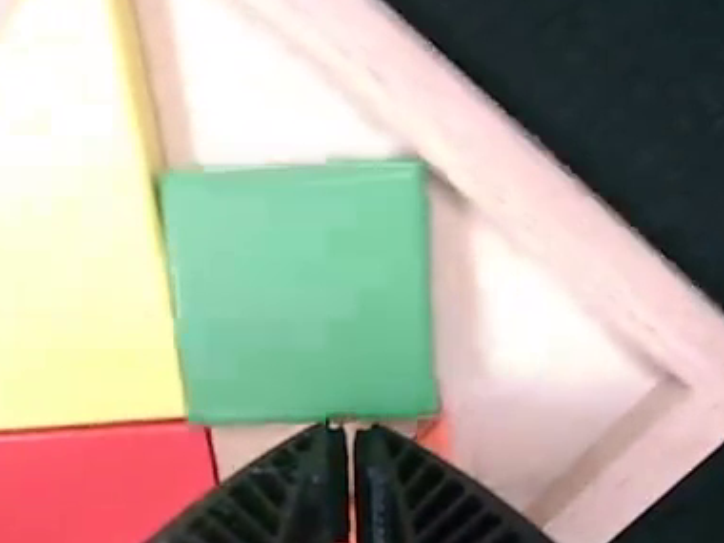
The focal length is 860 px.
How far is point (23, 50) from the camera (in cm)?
11.5
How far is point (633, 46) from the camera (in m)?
0.117
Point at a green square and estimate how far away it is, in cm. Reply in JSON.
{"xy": [300, 290], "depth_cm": 12.5}
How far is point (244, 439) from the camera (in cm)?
14.0
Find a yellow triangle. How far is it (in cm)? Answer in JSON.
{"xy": [20, 292], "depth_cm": 12.8}
